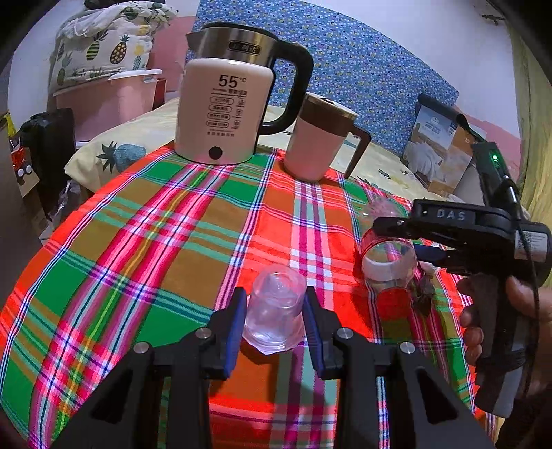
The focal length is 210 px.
how far is pixel <409, 391> from pixel <295, 85> in real life
Answer: 15.2 inches
how far is pixel <195, 271> from pixel <326, 301> in real life
Answer: 4.3 inches
how far is pixel <332, 269> from pixel <373, 98> in real life
Answer: 55.7 inches
